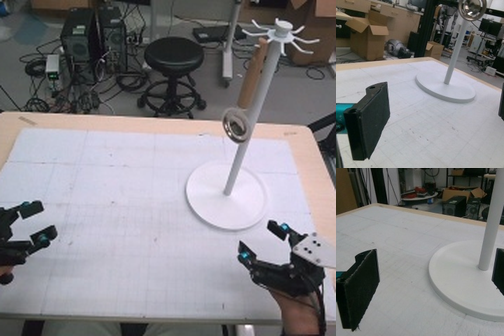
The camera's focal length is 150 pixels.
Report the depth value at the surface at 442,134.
30.3 cm
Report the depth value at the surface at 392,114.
32.6 cm
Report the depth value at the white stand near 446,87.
49.0 cm
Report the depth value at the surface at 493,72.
317.2 cm
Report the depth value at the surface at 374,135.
7.7 cm
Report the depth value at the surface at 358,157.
6.9 cm
